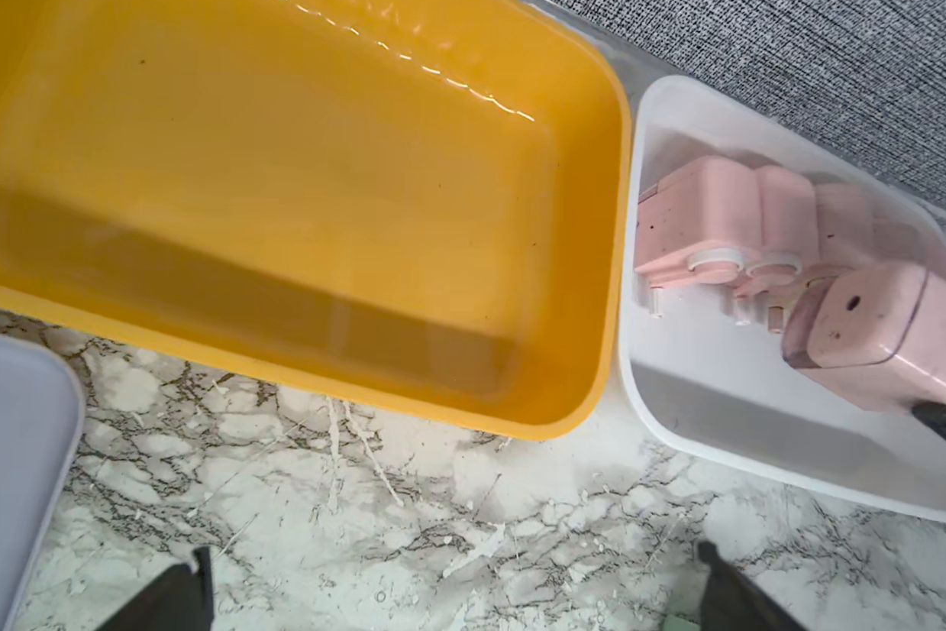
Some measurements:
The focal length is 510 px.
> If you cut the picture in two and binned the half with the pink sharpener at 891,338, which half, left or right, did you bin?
right
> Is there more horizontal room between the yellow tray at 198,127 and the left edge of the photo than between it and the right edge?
no
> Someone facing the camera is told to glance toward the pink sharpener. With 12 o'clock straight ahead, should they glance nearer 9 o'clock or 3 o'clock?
9 o'clock
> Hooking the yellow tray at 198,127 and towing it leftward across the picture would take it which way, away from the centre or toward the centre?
away from the centre
